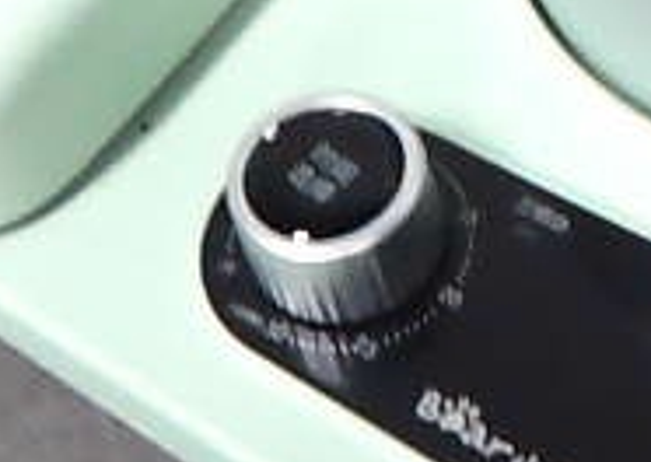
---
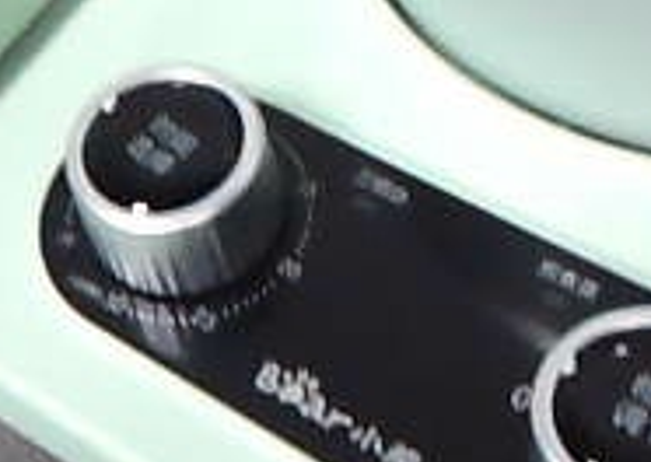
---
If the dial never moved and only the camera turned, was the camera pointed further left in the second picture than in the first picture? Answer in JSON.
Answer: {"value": "no"}
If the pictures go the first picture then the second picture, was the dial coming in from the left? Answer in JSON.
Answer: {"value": "no"}
